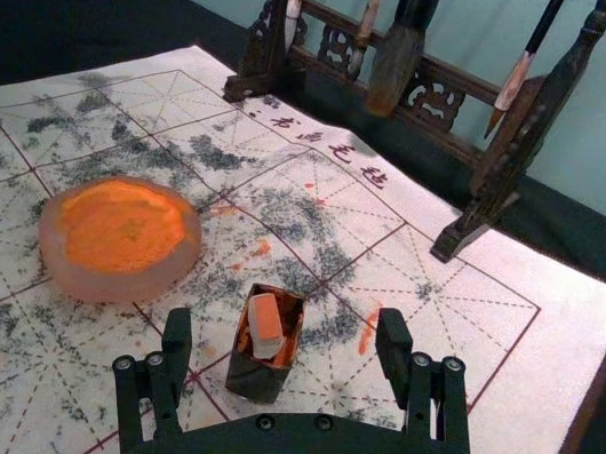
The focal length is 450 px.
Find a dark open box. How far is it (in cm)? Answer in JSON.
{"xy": [257, 376], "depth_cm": 19.7}
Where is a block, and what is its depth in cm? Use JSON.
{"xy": [264, 327], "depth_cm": 17.2}
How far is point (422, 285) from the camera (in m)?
0.288
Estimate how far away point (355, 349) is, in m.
0.246
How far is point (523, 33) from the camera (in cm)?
39.0
